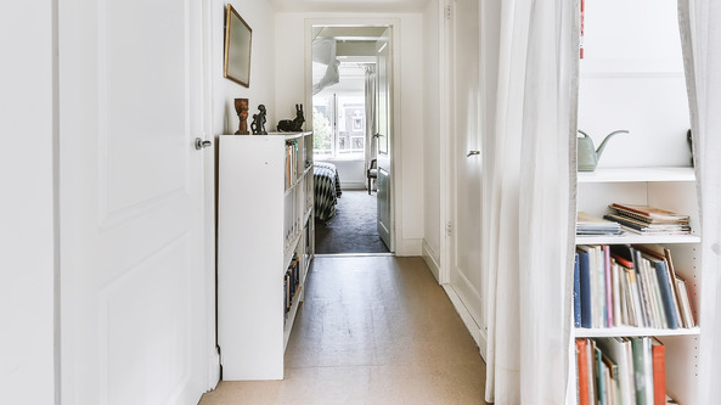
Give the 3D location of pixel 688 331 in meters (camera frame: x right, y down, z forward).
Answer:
(1.17, 0.46, 1.91)

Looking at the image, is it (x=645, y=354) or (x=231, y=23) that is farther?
(x=231, y=23)

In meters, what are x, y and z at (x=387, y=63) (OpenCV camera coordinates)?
(0.25, -1.34, 5.07)

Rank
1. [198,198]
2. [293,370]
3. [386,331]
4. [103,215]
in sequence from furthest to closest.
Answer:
1. [386,331]
2. [293,370]
3. [198,198]
4. [103,215]

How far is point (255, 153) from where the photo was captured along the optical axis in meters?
2.40

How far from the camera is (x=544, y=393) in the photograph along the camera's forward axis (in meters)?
1.84

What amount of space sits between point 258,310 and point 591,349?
140 cm

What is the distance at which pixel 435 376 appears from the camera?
8.05 ft

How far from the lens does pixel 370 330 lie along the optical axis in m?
3.05

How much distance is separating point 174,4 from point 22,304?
1.28 metres

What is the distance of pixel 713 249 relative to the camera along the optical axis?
2.98ft

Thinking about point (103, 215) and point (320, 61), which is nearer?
point (103, 215)

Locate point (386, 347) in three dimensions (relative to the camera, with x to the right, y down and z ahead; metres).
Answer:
(0.13, 0.78, 2.80)

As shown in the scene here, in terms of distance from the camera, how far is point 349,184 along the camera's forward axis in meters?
10.9

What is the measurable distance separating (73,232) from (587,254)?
165 cm

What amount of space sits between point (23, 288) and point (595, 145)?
6.80ft

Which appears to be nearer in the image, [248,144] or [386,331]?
[248,144]

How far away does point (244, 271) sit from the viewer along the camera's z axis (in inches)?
94.5

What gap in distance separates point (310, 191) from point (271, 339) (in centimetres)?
232

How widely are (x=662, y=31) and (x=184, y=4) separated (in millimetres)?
1929

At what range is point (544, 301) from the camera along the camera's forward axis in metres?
1.81

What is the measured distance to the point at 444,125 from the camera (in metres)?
4.01

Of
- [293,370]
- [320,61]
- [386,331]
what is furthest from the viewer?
[320,61]
